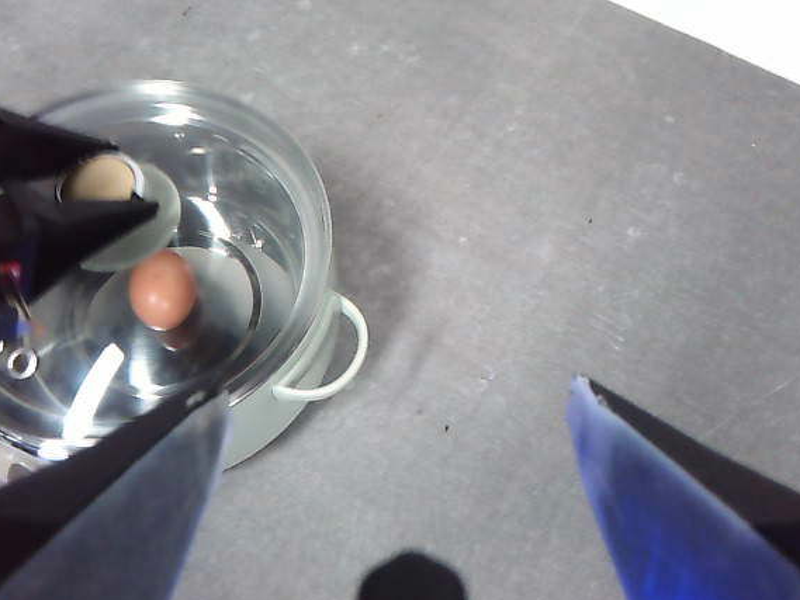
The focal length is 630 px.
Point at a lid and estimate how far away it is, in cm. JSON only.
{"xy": [239, 191], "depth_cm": 45.0}
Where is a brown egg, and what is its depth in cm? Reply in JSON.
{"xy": [160, 283], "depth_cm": 42.2}
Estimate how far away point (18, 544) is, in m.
0.067
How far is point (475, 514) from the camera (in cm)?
45.8
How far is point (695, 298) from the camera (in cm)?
55.2
